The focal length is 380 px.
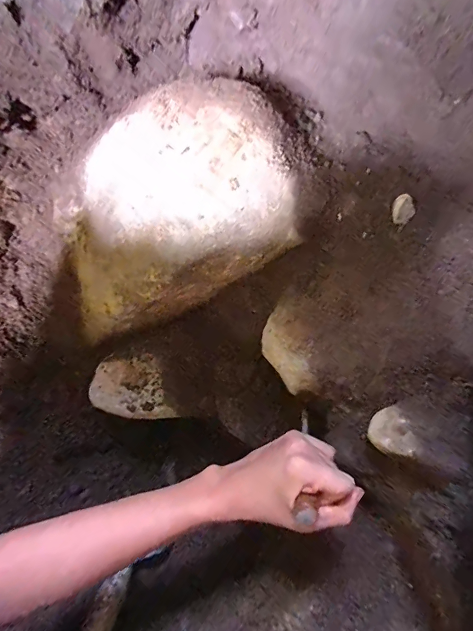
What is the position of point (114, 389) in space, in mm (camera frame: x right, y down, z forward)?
(-155, 94, 475)

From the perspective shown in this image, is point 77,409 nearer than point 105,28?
No

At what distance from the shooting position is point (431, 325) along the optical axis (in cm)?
36.7

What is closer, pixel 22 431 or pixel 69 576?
pixel 69 576

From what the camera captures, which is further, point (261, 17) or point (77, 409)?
point (77, 409)

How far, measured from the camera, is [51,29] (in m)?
0.367

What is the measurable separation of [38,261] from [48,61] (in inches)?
9.67

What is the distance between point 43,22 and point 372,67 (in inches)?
12.75

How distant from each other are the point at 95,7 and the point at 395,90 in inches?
11.88

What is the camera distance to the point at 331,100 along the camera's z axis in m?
0.416

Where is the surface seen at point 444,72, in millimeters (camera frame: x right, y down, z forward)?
(183, -213, 330)

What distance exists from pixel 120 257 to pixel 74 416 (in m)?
0.279

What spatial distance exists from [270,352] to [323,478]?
5.63 inches

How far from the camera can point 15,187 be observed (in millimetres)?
509

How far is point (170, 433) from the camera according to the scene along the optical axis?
0.597 m

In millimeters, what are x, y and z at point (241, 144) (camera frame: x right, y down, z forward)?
(5, -155, 339)

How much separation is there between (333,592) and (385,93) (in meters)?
0.546

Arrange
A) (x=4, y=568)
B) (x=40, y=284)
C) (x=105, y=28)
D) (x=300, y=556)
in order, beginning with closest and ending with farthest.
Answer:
(x=4, y=568), (x=105, y=28), (x=300, y=556), (x=40, y=284)

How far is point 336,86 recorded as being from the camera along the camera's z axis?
40.4 centimetres

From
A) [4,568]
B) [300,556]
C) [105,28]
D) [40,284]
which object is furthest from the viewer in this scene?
[40,284]

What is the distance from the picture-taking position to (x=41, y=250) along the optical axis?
0.526 m

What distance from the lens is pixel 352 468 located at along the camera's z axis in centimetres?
40.1

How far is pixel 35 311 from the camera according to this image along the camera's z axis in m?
0.530
